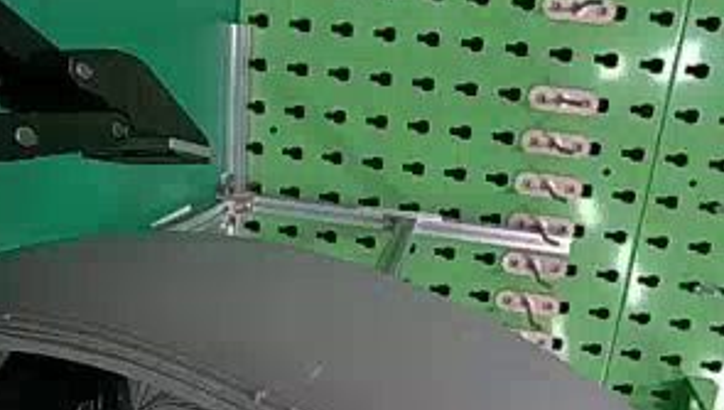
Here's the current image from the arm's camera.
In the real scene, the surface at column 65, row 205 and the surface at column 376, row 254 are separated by 0.33 m, point to point.
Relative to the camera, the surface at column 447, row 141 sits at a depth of 0.61 m.
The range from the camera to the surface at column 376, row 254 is 0.65 m.
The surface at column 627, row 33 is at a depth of 0.55 m.
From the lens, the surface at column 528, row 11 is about 0.57 m away.
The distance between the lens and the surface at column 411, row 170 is 0.63 m.
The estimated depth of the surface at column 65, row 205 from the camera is 0.43 m.
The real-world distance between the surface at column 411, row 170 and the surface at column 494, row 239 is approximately 0.13 m.
